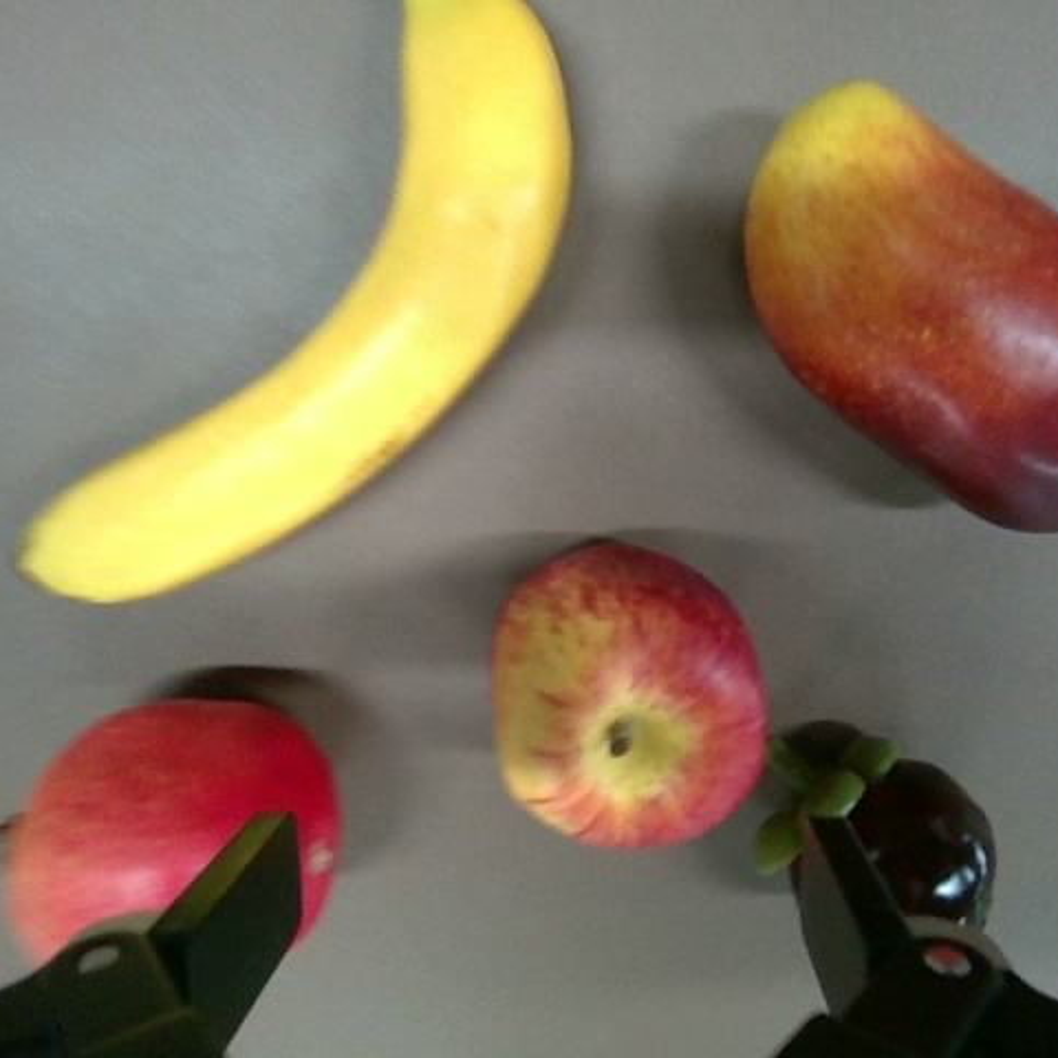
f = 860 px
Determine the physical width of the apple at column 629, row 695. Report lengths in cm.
A gripper closing on the apple at column 629, row 695 needs an opening of about 6.5 centimeters.
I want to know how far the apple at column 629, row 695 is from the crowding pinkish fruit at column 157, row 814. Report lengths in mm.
The Euclidean distance from the apple at column 629, row 695 to the crowding pinkish fruit at column 157, row 814 measures 113 millimeters.
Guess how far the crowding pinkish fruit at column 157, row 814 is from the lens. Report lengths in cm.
The crowding pinkish fruit at column 157, row 814 sits 19.6 centimeters from the camera.
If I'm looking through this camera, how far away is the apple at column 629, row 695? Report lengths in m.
Measured from the camera, the apple at column 629, row 695 is 0.194 meters away.
